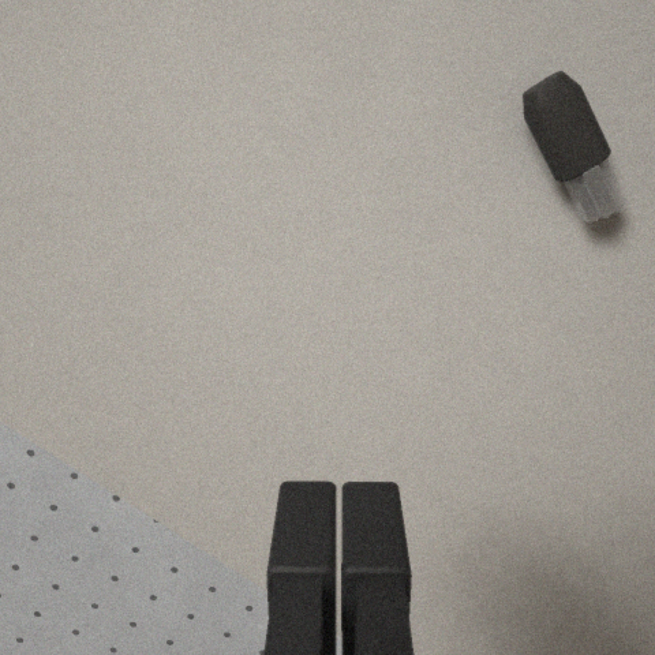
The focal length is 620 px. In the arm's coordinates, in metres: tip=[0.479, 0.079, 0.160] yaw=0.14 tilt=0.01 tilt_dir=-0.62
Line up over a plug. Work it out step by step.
Plug: at (573, 145)
Where the gripper would land: (337, 325)
Error right in the picture ≈ 0.065 m
Error up in the picture ≈ 0.057 m
Picture right, in the arm's axes = (cos(yaw), sin(yaw)) = (cos(0.14), sin(0.14)) = (0.990, 0.140)
Picture up, in the arm's axes = (-sin(yaw), cos(yaw)) = (-0.140, 0.990)
Move = error right · picture right + error up · picture up = 0.065 · (0.990, 0.140) + 0.057 · (-0.140, 0.990) = (0.056, 0.066) m
New position = tip + move = (0.479, 0.079) + (0.056, 0.066) = (0.535, 0.145) m
Distance to move = √(0.056² + 0.066²) = 0.087 m
Already lined up (within 0.02 m)? 0.087 ≥ 0.02, so no
